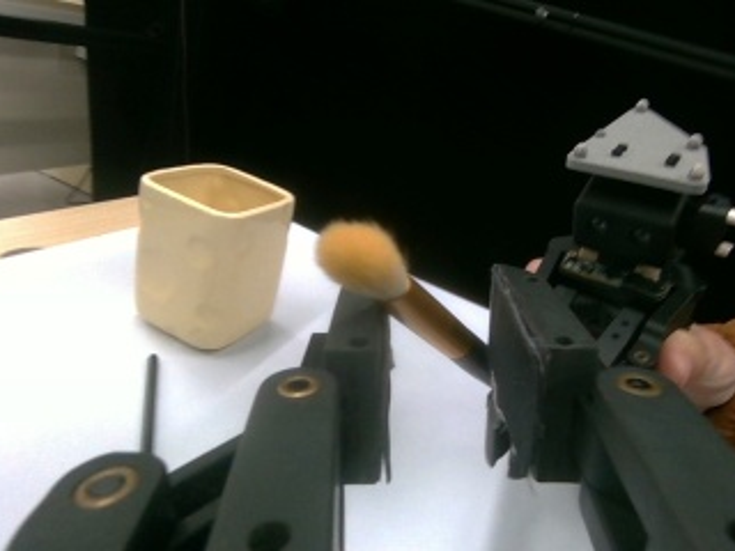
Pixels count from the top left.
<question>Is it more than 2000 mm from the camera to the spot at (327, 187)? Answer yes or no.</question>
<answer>No</answer>
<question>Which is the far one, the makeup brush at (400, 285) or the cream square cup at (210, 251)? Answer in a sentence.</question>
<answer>I'd go with the cream square cup.</answer>
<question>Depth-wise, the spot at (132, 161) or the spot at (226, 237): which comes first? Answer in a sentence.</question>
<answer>The spot at (226, 237) is nearer.</answer>
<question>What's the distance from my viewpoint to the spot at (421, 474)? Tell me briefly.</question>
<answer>313 mm, roughly.</answer>
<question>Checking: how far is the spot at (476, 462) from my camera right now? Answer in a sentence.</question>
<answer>The spot at (476, 462) sits about 333 mm away.</answer>
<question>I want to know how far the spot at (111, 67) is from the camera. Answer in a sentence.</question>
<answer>That's 1170 mm.</answer>
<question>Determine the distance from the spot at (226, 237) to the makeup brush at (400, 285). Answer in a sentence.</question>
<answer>It comes to 246 mm.</answer>
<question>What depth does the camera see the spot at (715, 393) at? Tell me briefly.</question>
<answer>About 262 mm.</answer>
